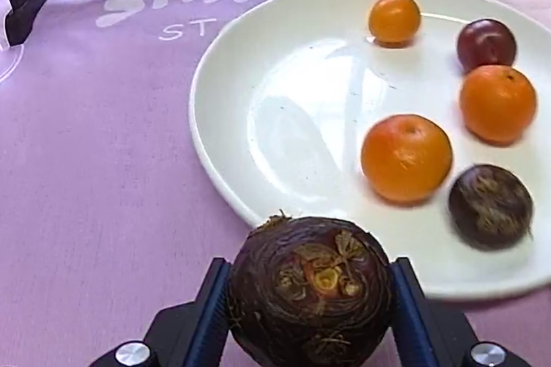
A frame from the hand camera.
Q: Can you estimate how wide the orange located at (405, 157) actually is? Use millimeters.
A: 42 mm
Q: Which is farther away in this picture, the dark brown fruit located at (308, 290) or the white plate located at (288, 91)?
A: the white plate
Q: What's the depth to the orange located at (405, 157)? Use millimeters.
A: 194 mm
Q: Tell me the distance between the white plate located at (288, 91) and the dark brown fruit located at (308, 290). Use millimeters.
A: 186 mm
